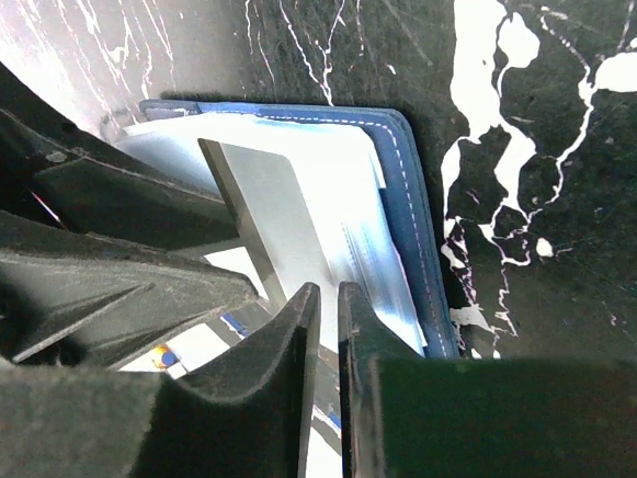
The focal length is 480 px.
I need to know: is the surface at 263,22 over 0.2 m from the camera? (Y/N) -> N
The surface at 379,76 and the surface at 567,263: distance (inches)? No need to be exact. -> approximately 2 in
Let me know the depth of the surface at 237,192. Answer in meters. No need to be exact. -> approximately 0.18 m
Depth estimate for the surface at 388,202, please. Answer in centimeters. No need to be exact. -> approximately 12 cm
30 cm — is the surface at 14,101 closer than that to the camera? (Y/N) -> Y
